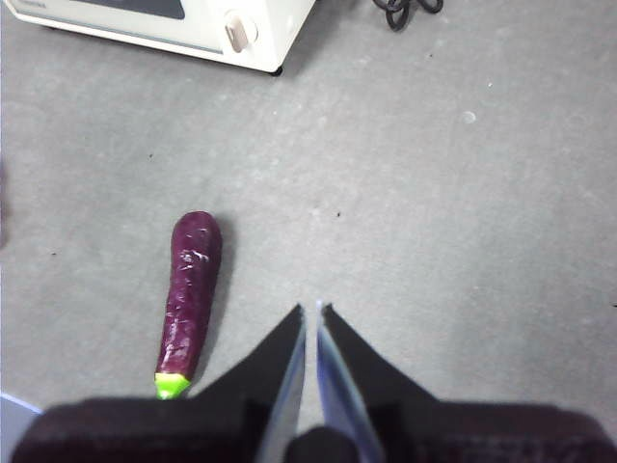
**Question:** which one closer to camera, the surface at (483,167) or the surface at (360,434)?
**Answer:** the surface at (360,434)

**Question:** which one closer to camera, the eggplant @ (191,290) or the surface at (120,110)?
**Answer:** the eggplant @ (191,290)

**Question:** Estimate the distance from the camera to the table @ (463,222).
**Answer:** 40.3 centimetres

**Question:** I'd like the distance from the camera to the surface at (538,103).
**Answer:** 46.0 centimetres

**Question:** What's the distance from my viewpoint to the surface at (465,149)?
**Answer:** 44.1 centimetres

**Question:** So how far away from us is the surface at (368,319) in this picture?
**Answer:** 36.9 centimetres

